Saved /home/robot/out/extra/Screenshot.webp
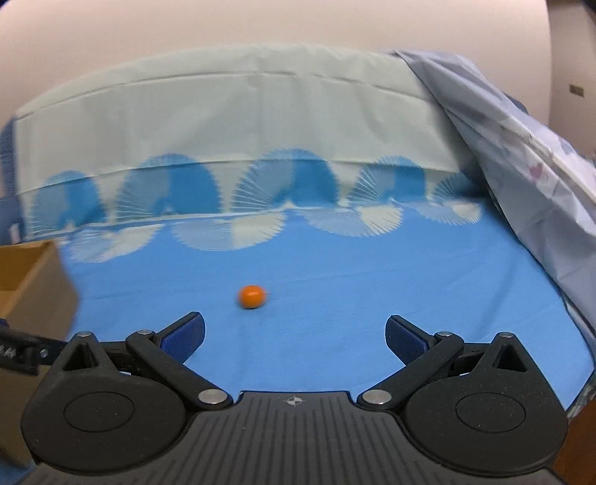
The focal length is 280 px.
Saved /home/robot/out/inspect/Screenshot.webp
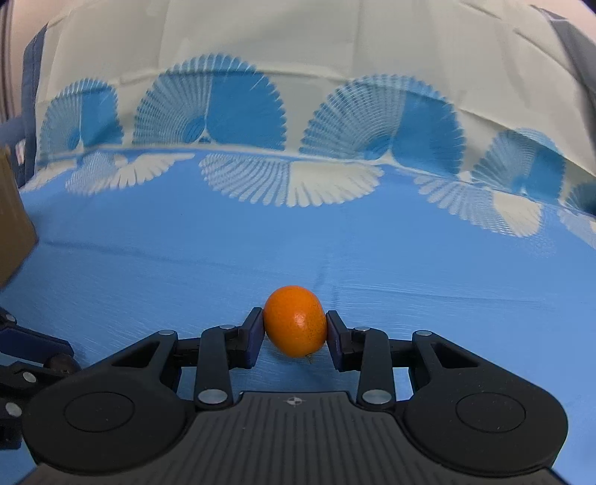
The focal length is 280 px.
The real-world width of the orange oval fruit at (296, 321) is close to 2.9 centimeters.
